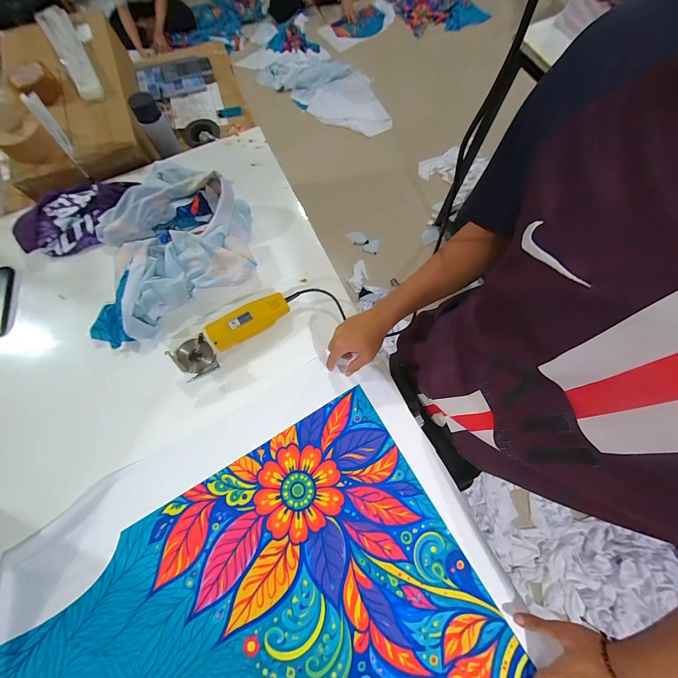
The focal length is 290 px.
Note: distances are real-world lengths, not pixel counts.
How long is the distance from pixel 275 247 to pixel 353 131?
67.74 inches

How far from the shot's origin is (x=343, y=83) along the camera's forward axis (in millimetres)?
1850

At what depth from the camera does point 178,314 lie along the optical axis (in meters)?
0.645

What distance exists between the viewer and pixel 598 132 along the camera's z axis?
0.189m

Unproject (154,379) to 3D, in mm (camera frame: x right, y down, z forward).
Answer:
(-380, 83, 601)

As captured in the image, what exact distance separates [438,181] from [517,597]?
190.6cm

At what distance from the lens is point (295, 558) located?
1.637ft

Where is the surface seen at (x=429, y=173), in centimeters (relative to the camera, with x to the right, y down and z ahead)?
(53.0, -96.9, 170.9)

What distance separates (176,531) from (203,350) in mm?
322

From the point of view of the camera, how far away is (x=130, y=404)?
594 millimetres

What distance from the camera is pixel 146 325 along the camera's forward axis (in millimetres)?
606

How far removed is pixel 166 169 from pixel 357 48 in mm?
1896

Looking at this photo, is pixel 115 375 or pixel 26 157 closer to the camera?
pixel 115 375

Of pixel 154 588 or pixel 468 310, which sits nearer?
pixel 468 310

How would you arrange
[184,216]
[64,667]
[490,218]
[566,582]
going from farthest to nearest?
1. [566,582]
2. [184,216]
3. [64,667]
4. [490,218]

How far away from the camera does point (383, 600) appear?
481 millimetres

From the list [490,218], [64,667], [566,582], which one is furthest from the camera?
[566,582]

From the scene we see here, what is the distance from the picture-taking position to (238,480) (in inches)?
21.25

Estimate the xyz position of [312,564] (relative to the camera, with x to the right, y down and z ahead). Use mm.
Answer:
(-45, 386, 498)

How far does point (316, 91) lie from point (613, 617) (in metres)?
2.950

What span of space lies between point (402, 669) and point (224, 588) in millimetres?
309

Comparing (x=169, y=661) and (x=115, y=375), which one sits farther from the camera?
(x=115, y=375)

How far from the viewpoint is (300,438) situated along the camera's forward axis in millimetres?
559
